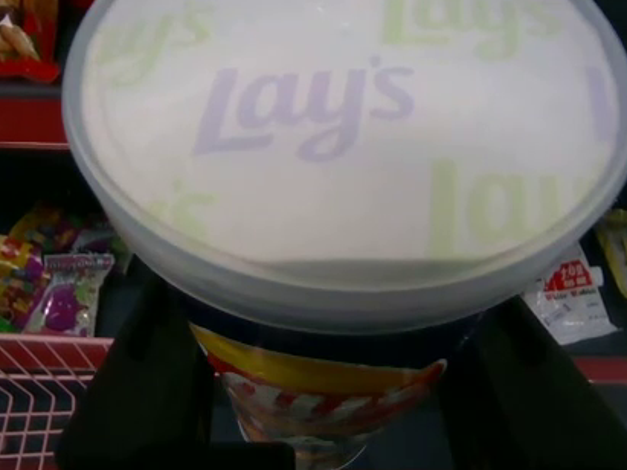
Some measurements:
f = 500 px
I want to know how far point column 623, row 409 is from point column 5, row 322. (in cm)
125.8 cm.
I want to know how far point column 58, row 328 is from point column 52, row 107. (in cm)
40.7 cm.
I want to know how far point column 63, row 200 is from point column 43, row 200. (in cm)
3.3 cm.
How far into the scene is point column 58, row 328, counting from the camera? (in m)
0.681 m.
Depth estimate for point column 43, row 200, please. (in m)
0.845 m.
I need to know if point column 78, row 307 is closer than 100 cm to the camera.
Yep.
